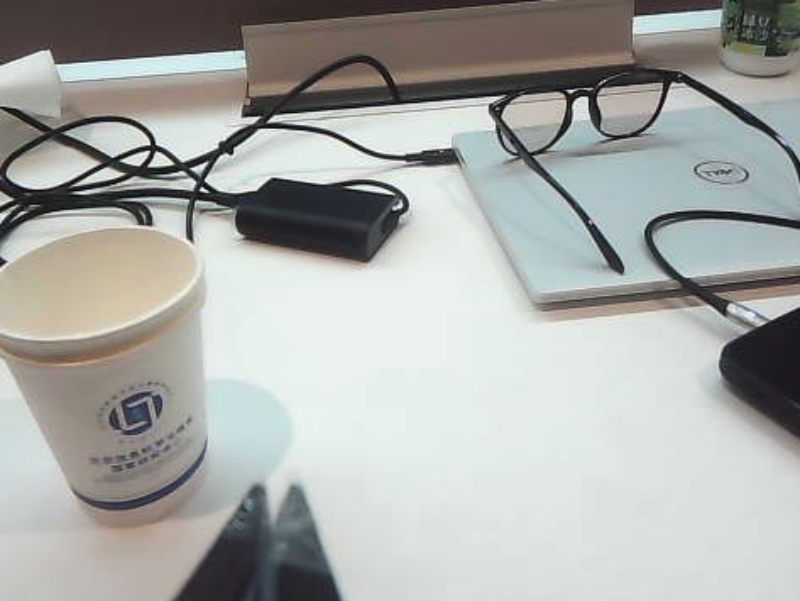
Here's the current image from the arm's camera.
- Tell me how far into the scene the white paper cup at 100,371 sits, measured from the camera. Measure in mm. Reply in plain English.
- The white paper cup at 100,371 sits 248 mm from the camera.
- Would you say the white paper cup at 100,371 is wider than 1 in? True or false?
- True
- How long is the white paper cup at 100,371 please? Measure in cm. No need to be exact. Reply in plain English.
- The longest visible dimension of the white paper cup at 100,371 is 11 cm.
